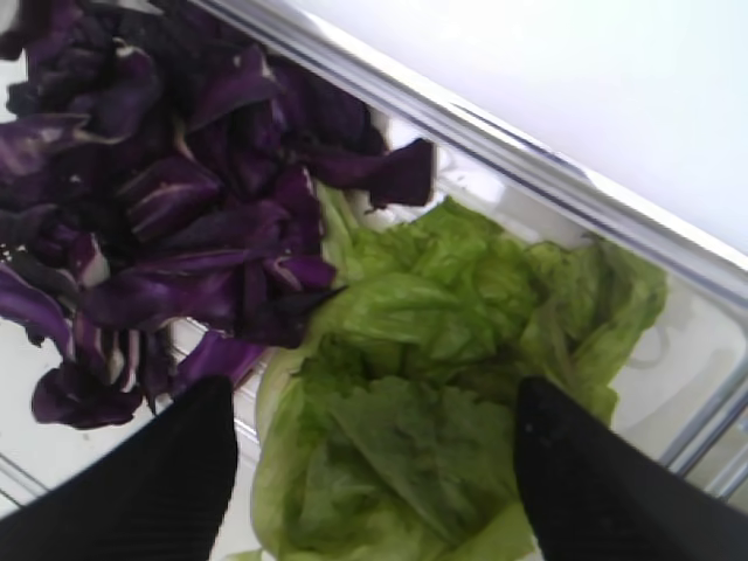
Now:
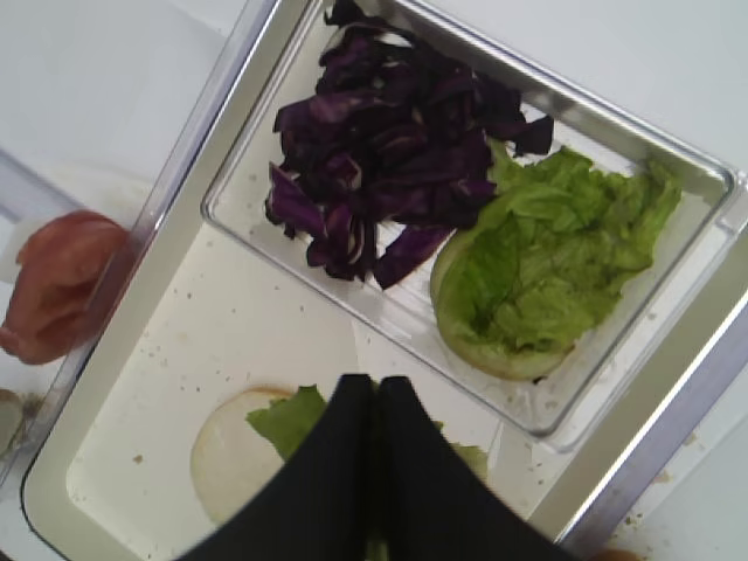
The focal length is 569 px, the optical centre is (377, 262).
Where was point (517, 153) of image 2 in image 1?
[373, 205]
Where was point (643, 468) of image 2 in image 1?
out of view
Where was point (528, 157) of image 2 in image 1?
[395, 210]
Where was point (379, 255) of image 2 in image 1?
[175, 370]
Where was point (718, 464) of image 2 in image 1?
out of view
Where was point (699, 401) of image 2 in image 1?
out of view
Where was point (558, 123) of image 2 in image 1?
[442, 147]
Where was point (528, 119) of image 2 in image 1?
[389, 144]
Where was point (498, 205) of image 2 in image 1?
[334, 312]
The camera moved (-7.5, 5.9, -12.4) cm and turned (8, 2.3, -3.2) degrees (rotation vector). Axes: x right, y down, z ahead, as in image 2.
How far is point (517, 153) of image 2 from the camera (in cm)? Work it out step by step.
Same point in image 1: (373, 205)
Lens distortion: small
With the camera's turn undone = (373, 205) rotated by (-8, -2.3, 3.2) degrees = (351, 284)
Disparity in x = 351 − 517 = -166 px
Pixels from centre = 351 − 377 = -26 px
Depth = (focal length × move right − pixels from centre × move ahead) / disparity = (569 × (-7.5) − (-26) × (-12.4)) / (-166) = (-4267.5 − 322.4) / (-166) = -4589.9 / (-166) = 27.6 cm
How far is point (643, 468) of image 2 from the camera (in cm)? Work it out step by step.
Same point in image 1: out of view, so can't triangulate
Estimated depth ≈ 28.2 cm
